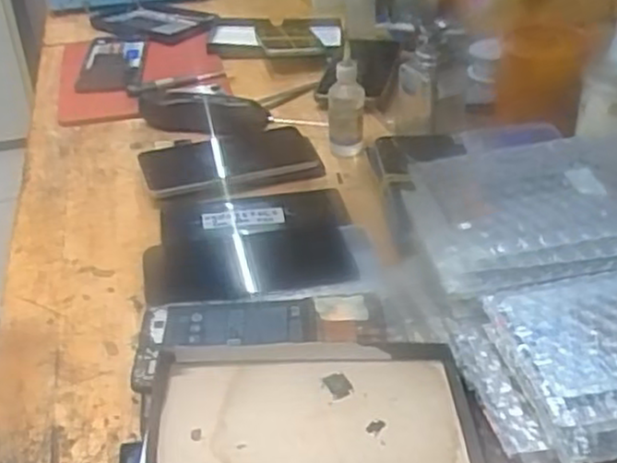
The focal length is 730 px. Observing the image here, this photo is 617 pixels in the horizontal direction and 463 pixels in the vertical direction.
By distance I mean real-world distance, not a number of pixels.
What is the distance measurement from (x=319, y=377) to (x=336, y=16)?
0.669 m

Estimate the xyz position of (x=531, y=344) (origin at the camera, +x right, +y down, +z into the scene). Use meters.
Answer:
(0.108, 0.055, 0.360)

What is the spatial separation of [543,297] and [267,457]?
0.544ft

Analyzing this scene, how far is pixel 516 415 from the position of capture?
1.185 ft

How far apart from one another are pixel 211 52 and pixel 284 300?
507 millimetres

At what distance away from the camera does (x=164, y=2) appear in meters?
1.054

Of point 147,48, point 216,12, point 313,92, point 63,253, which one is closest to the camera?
point 63,253

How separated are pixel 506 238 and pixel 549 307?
41 mm

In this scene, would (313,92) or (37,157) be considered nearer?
(37,157)

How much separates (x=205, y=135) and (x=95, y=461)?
382mm

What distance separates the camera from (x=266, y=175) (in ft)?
2.224

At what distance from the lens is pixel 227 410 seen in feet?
1.314

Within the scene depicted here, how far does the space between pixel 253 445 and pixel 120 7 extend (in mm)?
807

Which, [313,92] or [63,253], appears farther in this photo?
[313,92]

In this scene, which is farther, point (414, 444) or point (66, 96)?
point (66, 96)

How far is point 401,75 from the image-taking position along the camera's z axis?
0.713m

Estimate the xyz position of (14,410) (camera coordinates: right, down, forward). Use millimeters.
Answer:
(-189, 115, 459)

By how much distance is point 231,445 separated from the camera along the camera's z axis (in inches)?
15.17

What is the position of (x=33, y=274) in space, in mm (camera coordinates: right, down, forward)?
(-219, 34, 573)

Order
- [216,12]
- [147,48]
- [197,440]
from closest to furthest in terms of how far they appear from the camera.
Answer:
[197,440] < [147,48] < [216,12]

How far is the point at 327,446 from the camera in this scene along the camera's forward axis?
393 mm

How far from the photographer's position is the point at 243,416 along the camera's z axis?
39.9cm

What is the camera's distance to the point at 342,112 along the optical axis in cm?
70.5
